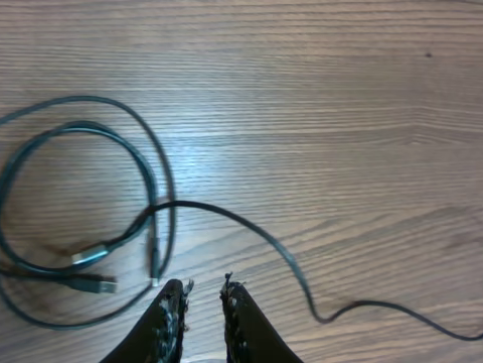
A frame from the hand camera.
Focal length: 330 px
Give a pixel on a coil, and its distance along the optical axis in m. -> column 67, row 202, 0.283 m
